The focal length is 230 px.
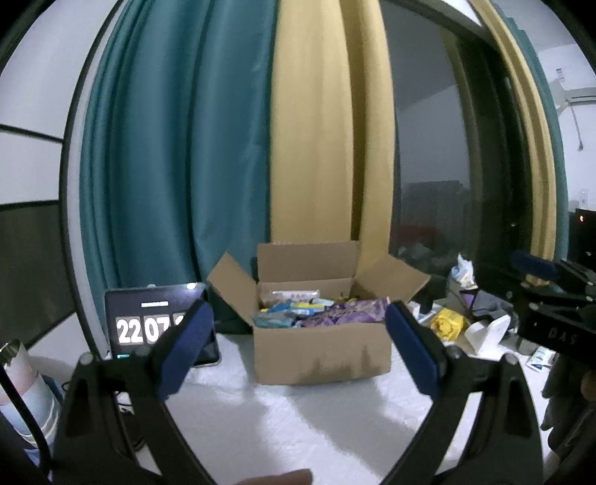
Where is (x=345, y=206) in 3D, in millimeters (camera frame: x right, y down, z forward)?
(121, -87, 550)

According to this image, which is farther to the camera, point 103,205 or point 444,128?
point 444,128

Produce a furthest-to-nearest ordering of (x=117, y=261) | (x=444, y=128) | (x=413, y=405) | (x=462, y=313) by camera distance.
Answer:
(x=444, y=128)
(x=462, y=313)
(x=117, y=261)
(x=413, y=405)

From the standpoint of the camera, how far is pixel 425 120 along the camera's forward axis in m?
0.860

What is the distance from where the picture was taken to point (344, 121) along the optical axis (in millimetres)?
479

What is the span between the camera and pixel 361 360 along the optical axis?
1.220 ft

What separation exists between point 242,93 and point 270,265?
443mm

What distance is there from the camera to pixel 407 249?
820 mm

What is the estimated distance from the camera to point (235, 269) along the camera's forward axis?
20.38 inches

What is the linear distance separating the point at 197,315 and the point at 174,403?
36.4 cm

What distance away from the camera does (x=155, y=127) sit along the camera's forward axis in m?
0.390

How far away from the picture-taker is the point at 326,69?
43.5cm

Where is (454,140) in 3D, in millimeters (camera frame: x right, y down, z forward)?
(833, -531, 912)

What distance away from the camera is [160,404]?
0.157 feet

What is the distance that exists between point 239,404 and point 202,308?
1.115 ft

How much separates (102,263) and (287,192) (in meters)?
0.483

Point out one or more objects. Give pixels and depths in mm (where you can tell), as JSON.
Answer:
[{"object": "open cardboard box", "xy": [320, 354], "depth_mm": 365}, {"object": "purple bag", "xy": [346, 313], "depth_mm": 418}, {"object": "bottle", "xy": [26, 392]}, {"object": "clock", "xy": [157, 325], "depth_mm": 384}, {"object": "yellow packet", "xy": [449, 325], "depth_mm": 429}]

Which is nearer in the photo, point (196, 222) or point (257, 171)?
point (196, 222)
